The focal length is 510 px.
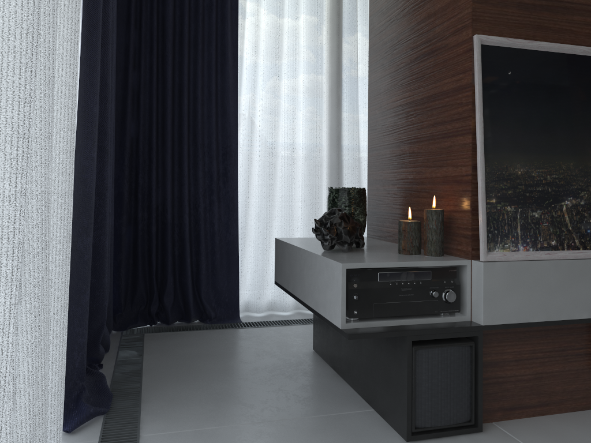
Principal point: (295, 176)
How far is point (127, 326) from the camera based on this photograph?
102 inches

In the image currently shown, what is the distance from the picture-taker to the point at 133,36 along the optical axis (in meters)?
2.65

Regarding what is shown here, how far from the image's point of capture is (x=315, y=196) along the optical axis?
2991 millimetres

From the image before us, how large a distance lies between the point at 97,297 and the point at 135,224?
0.74 m

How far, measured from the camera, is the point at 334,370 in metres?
2.01

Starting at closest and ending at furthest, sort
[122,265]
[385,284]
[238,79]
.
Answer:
[385,284], [122,265], [238,79]

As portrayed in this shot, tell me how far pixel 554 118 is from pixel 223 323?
188 cm

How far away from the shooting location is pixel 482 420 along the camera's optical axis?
157 centimetres

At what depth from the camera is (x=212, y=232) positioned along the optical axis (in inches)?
109

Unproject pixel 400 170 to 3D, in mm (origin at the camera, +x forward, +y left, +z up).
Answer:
(2035, -420, 22)

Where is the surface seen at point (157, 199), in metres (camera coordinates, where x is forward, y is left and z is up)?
(2.73, 0.74, -0.13)

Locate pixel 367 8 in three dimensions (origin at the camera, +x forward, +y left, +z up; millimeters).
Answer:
(3143, -447, 1031)

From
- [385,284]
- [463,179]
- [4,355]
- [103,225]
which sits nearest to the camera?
[4,355]

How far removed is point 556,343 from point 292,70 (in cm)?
198

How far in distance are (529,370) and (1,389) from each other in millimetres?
1501

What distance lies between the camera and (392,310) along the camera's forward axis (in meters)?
1.51

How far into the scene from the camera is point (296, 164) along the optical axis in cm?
301

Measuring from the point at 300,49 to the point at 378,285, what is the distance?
192 cm

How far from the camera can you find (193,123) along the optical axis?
2789 mm

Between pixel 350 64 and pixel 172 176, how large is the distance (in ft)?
4.14

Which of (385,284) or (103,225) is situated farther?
(103,225)

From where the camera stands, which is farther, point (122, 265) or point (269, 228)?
point (269, 228)

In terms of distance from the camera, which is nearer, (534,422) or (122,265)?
(534,422)
